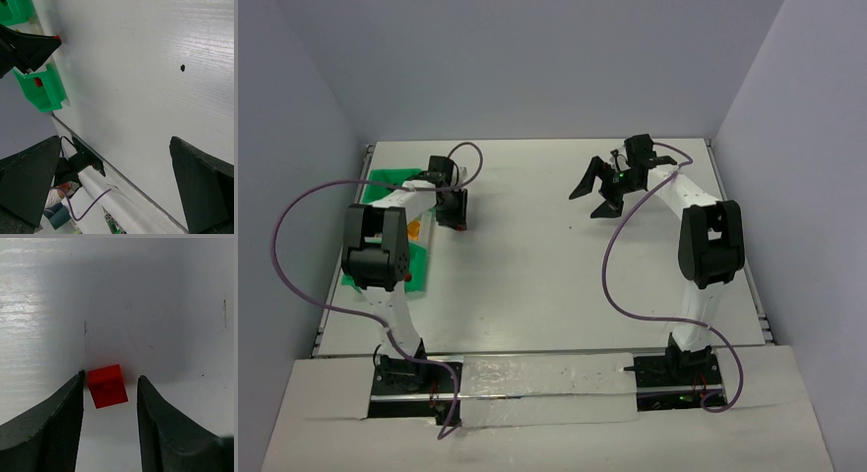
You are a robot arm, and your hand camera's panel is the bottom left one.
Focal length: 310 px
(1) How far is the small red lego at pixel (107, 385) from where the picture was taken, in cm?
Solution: 14.6
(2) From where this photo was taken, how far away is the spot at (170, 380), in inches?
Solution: 6.2
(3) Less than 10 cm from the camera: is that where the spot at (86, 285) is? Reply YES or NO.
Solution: NO
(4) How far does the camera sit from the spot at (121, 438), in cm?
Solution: 17.6
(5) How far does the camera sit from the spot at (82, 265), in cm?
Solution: 12.4
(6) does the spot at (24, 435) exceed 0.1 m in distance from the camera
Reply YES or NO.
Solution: NO
